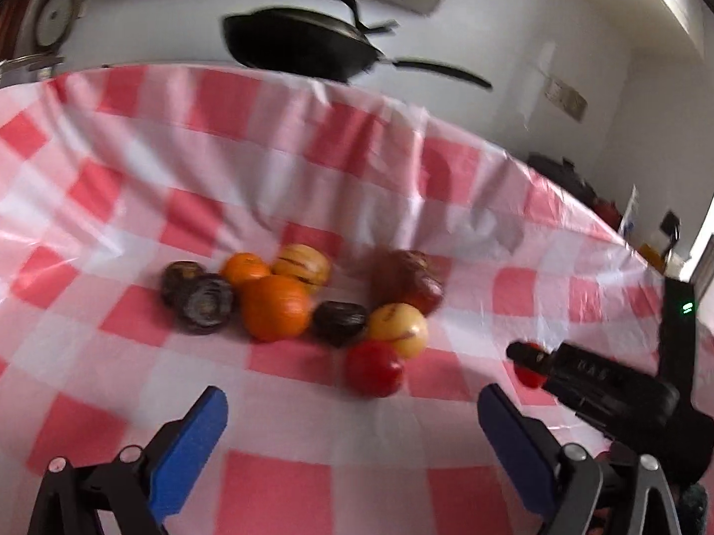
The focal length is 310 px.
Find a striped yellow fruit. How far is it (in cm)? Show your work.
Pixel: (303, 267)
Endpoints: (279, 253), (329, 279)
Size in pixels = √((329 − 279)² + (279 − 253)²) = 56 px
True size ≈ 4.5 cm
Distance from the camera = focal length × true size ÷ size in pixels = 310 × 4.5 ÷ 56 = 24.9 cm
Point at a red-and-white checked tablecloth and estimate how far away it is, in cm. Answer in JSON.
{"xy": [275, 504], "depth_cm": 12.3}
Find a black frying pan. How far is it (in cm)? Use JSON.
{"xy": [300, 42], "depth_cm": 33.9}
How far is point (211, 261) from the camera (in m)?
0.25
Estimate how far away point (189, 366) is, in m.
0.17
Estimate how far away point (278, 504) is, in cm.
12.3
